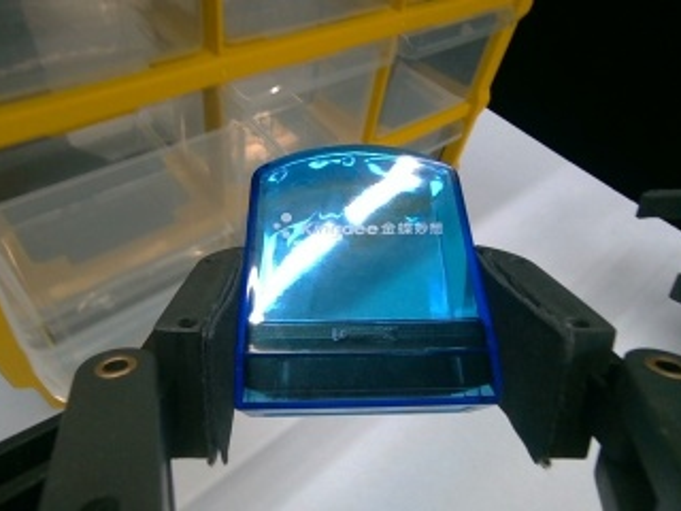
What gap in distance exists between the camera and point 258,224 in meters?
0.09

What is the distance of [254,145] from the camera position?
23.2 centimetres

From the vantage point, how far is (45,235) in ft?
0.57

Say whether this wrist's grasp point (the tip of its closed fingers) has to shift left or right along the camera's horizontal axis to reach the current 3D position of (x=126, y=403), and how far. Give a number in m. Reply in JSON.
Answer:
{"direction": "left", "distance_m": 0.030}

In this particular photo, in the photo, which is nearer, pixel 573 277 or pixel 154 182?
pixel 154 182

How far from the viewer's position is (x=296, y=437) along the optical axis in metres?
0.31

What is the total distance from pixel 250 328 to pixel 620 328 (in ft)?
1.42

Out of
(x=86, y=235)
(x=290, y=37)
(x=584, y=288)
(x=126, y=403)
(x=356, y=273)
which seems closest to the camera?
(x=126, y=403)

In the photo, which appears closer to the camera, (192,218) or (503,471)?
(192,218)

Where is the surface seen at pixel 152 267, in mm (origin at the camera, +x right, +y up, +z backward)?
(-95, -6, -226)

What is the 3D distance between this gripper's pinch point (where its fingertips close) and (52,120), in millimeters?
141

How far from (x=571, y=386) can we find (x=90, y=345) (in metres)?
0.21

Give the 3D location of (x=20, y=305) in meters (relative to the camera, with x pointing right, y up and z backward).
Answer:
(-0.130, -0.020, -0.177)

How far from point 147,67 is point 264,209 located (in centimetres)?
14.1

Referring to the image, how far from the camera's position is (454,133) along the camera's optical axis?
0.41m

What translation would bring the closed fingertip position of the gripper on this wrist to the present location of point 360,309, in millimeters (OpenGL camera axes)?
(1, -3, 28)

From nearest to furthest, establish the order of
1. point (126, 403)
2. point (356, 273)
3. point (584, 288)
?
point (126, 403) < point (356, 273) < point (584, 288)

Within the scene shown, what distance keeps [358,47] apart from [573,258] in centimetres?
32.8

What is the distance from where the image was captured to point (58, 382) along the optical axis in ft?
0.66

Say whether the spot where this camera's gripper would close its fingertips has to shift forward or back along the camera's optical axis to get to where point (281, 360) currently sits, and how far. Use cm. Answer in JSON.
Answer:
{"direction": "back", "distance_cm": 3.3}

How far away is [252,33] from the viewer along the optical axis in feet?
0.70

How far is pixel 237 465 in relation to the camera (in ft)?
0.96

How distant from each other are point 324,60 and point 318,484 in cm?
25.9

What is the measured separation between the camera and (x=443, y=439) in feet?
1.08

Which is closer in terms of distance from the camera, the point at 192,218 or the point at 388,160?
the point at 388,160

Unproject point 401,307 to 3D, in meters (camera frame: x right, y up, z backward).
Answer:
(0.011, -0.010, -0.086)

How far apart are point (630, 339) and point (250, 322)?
0.43 m
